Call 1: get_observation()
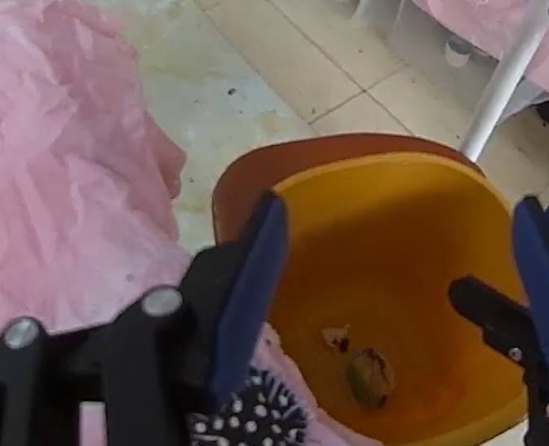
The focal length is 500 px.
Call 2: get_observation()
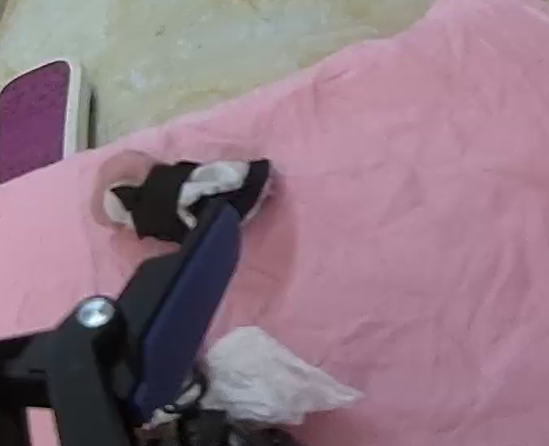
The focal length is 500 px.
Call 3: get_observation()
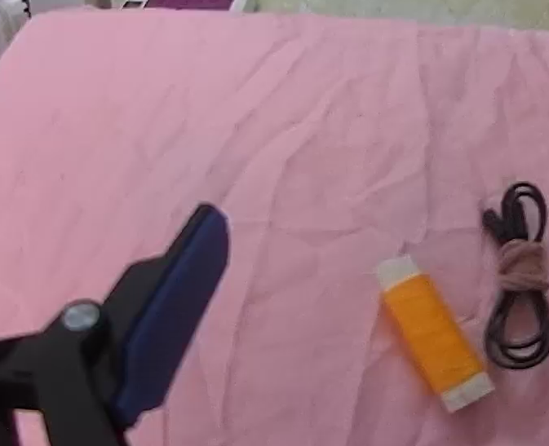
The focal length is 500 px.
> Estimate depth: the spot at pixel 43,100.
Depth: 24.6cm.
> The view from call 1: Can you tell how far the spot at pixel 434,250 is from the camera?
Roughly 46.0cm.
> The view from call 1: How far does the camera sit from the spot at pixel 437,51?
It's roughly 124.1cm from the lens.
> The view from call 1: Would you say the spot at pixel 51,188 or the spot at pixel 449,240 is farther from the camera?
The spot at pixel 449,240, by depth.
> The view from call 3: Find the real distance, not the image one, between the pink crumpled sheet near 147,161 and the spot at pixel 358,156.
Estimated: 9.3cm.
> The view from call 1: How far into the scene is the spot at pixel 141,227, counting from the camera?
Roughly 23.0cm.
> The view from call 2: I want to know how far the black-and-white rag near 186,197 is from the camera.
23.8cm or so.
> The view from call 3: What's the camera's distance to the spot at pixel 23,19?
110.3cm.
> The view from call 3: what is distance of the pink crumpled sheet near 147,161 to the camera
It's 21.9cm away.
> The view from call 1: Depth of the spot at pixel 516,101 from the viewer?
Maybe 102.0cm.
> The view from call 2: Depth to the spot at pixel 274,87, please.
The camera is 30.4cm from the spot at pixel 274,87.
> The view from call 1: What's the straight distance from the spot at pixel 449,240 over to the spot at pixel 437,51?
About 97.5cm, straight-line.
